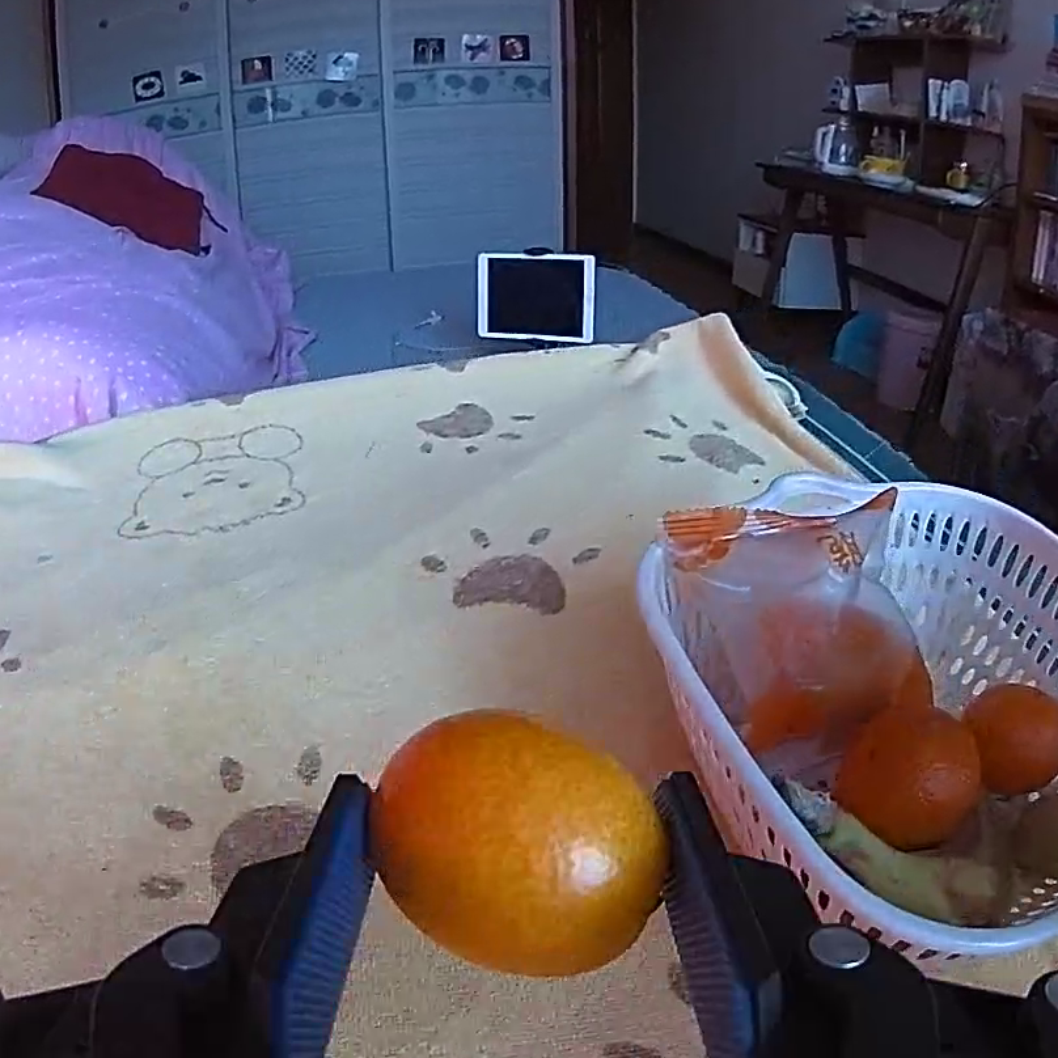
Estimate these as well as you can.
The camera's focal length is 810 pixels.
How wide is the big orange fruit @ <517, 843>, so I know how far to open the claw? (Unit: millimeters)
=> 41 millimeters
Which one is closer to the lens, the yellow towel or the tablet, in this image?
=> the yellow towel
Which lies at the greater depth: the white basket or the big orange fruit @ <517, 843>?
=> the white basket
